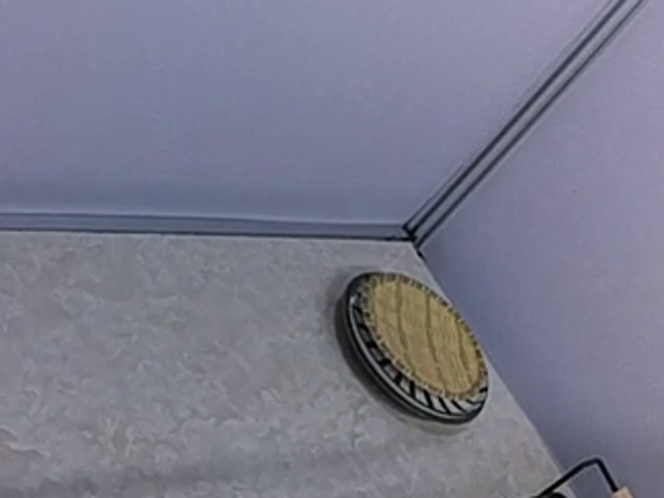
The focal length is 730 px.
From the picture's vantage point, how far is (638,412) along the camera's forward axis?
0.873 m

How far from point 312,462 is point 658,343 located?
49.6cm

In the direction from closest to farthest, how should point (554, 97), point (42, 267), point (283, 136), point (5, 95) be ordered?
point (5, 95) → point (42, 267) → point (283, 136) → point (554, 97)

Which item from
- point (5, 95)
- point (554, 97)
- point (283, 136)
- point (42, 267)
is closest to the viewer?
point (5, 95)

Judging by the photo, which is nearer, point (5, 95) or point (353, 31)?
point (5, 95)

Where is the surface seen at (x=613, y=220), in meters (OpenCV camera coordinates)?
(0.372, -0.040, 0.909)

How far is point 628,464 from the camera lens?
87.8 centimetres

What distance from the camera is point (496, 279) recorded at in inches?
40.55

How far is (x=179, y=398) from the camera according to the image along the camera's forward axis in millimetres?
597

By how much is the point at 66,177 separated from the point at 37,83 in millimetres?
123

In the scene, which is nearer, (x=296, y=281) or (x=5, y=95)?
(x=5, y=95)

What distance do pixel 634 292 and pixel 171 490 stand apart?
64.5 cm

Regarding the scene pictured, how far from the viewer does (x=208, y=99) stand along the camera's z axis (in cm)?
67.5

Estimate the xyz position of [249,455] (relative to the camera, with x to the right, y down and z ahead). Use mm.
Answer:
(-70, 176, 599)

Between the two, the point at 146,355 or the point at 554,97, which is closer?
the point at 146,355

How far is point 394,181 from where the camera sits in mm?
976

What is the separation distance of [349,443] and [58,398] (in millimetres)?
287

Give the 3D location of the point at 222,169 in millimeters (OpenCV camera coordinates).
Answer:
(-117, -86, 769)

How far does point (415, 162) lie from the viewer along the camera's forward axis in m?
0.966

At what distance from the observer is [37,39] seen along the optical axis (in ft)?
1.702

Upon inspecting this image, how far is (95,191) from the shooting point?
0.685m

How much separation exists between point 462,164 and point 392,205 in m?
0.119

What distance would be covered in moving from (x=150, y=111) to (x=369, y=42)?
237 millimetres
